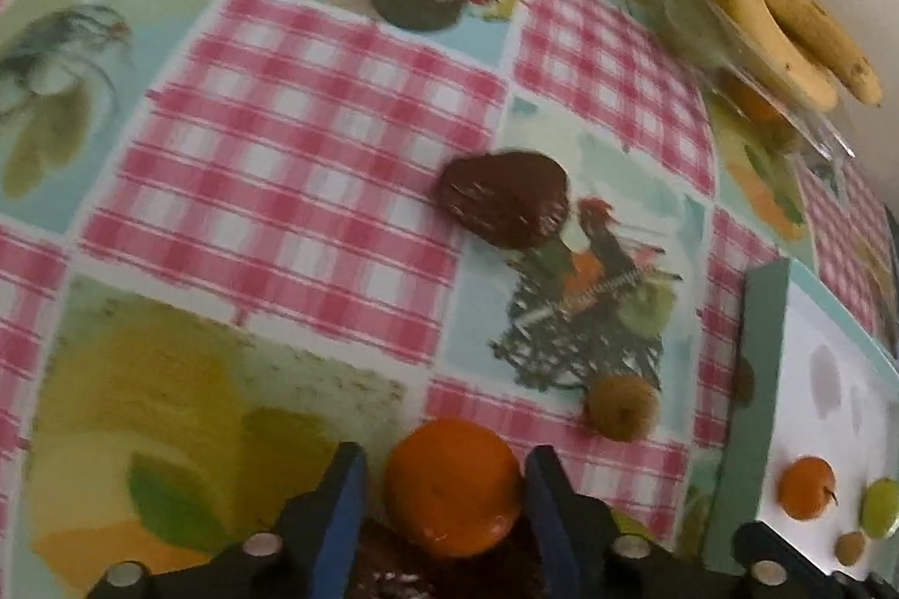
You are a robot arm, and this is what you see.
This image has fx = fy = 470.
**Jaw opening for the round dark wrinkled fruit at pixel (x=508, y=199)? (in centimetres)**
~4.3 centimetres

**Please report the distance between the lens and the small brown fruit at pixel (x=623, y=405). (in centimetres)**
~15.4 centimetres

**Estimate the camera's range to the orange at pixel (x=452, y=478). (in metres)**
~0.113 metres

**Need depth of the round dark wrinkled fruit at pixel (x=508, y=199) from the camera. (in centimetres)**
~14.5 centimetres

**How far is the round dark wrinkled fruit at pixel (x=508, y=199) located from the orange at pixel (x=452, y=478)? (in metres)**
~0.086 metres

